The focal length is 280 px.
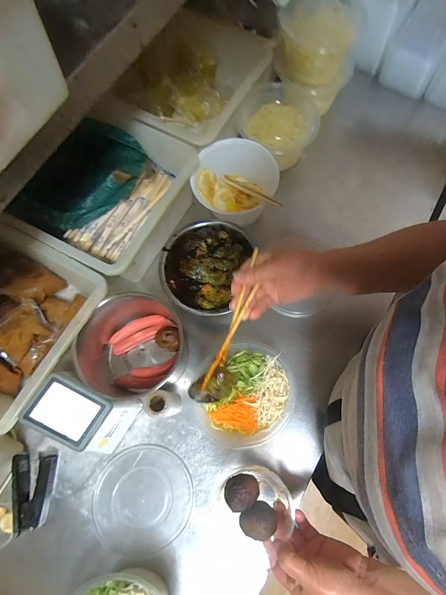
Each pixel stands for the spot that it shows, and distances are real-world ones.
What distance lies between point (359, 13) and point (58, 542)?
116.7 centimetres

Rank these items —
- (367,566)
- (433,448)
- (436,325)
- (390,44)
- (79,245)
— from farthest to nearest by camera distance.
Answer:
1. (390,44)
2. (79,245)
3. (367,566)
4. (436,325)
5. (433,448)

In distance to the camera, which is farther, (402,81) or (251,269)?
(402,81)

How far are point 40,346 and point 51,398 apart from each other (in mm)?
132

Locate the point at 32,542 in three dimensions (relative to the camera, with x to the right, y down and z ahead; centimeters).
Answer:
(-30.4, 39.9, 44.4)

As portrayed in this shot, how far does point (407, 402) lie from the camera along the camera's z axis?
223 mm

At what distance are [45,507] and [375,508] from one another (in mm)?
515

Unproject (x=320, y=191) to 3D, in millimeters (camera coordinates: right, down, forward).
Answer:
(225, -228, 658)

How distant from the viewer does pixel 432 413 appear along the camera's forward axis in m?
0.201

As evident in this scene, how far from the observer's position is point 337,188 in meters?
0.675

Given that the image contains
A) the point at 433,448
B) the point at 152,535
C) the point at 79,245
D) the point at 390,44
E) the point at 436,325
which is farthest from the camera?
the point at 390,44

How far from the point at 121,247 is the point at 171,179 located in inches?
6.46

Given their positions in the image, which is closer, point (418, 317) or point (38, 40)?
point (418, 317)

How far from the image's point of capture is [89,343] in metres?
0.531

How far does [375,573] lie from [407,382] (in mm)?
224

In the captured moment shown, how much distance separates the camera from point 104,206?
22.33 inches

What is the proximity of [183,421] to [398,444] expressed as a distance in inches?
14.96

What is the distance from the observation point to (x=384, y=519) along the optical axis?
0.206 meters

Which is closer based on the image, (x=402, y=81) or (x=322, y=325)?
(x=322, y=325)

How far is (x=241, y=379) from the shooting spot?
44.2 centimetres

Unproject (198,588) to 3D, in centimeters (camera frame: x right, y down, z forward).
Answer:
(-3.9, 47.0, 39.7)

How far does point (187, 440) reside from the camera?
48.4cm

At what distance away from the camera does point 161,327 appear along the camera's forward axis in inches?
21.81
